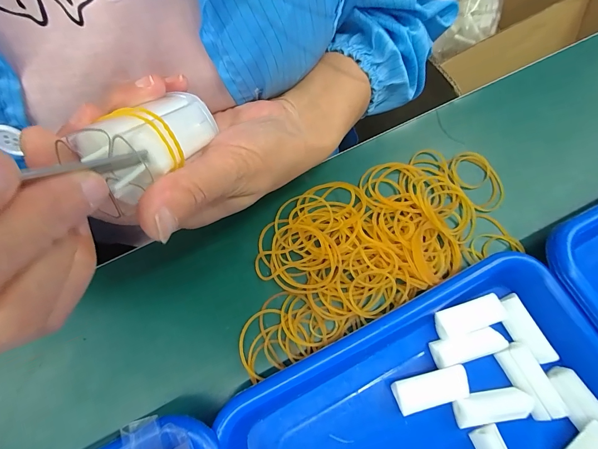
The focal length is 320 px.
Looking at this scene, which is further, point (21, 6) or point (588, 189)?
point (588, 189)

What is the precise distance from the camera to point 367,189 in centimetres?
26.2

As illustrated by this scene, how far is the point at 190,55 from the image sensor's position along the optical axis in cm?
17.3

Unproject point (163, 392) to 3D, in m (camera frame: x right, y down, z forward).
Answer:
(-0.088, 0.109, 0.209)

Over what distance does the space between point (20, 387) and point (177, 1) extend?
0.801ft

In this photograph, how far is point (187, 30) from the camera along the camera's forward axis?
16.4 centimetres

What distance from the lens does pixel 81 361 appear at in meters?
0.204

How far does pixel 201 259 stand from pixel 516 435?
0.825ft

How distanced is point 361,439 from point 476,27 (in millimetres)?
692

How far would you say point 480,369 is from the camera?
8.58 inches

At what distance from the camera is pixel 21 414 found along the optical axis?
0.197 metres

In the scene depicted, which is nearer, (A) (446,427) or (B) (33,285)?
(B) (33,285)

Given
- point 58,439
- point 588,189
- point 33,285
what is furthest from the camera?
point 588,189

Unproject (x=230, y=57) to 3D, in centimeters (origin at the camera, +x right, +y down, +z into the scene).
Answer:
(-3.6, -8.9, 17.2)

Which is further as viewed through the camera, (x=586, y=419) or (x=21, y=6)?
(x=586, y=419)

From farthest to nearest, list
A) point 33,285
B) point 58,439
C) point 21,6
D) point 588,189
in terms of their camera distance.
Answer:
point 588,189 → point 58,439 → point 21,6 → point 33,285

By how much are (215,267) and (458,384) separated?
180 mm

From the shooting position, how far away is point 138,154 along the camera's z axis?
12.6cm

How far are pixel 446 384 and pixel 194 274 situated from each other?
0.185 m

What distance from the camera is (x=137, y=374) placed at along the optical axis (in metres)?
0.209

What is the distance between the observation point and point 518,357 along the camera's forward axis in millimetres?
212

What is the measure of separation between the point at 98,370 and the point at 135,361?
0.069ft

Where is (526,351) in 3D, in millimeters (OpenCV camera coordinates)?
(148, 82, 209)
